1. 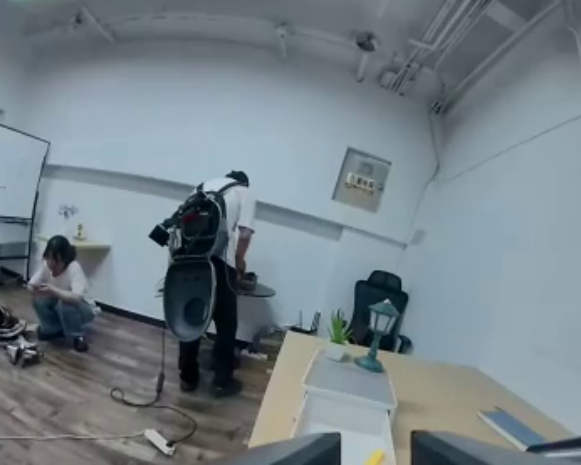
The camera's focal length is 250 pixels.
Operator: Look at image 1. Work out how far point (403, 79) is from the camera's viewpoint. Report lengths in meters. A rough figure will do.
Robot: It's 2.3 meters away.
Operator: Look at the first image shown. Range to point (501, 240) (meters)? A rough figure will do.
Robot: 1.1 meters, roughly.
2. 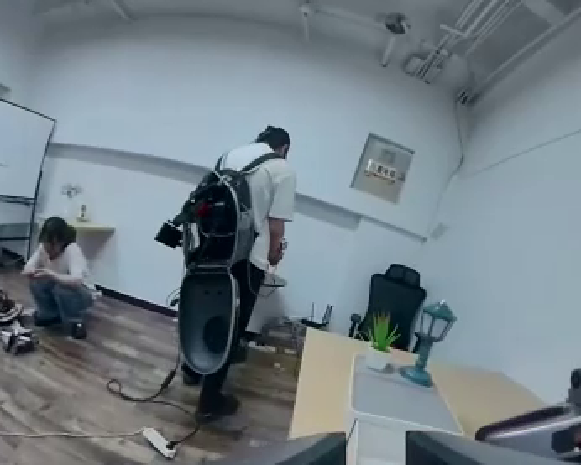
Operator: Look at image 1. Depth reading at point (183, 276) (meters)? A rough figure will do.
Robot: Point (183, 276) sits about 1.4 meters away.
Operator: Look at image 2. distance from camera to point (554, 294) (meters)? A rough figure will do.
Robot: 0.7 meters.
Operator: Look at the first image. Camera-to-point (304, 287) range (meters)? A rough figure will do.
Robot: Around 2.5 meters.
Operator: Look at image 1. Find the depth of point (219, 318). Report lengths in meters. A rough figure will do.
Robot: 1.7 meters.
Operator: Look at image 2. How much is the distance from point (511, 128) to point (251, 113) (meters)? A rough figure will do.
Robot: My estimate is 2.2 meters.
